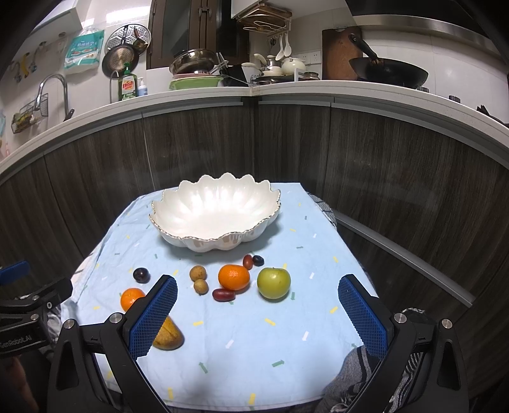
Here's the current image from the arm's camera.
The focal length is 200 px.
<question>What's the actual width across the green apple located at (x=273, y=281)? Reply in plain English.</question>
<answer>The green apple located at (x=273, y=281): about 46 mm.</answer>
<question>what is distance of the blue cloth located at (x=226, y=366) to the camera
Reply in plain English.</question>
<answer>It's about 182 mm away.</answer>
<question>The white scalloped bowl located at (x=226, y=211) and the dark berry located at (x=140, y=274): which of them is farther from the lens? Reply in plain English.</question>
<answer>The white scalloped bowl, it's more distant.</answer>
